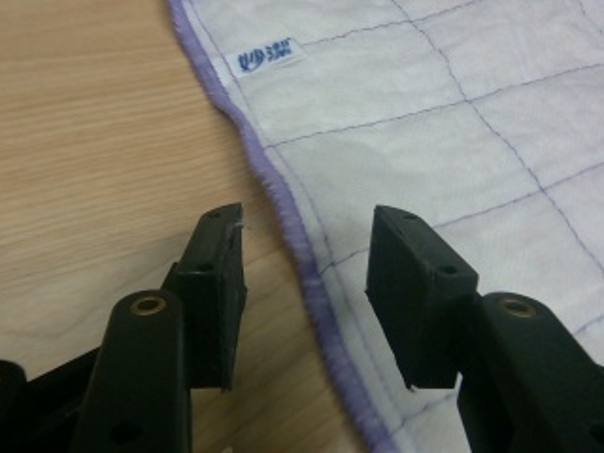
How far from the camera would you say the small blue-printed label at (267, 55) is? 6.4 inches
What's the as-the-crow-flies distance from the spot at (161, 57) to the small blue-printed label at (267, 55)? 1.6 inches
What's the depth of the spot at (67, 91) in this frame? 5.3 inches
Which is farther away in this picture, the spot at (161, 57) or the spot at (57, 336)? the spot at (161, 57)
In terms of depth, which comes first from the camera: the spot at (176, 336) or the spot at (603, 348)? the spot at (176, 336)
In this picture, how far from the camera is the spot at (518, 121)? 6.8 inches
Please determine how far apart the spot at (67, 91) and the spot at (518, 121) are. 6.8 inches
Find out if the spot at (550, 293) is farther than 9.8 inches from the camera
Yes or no? no
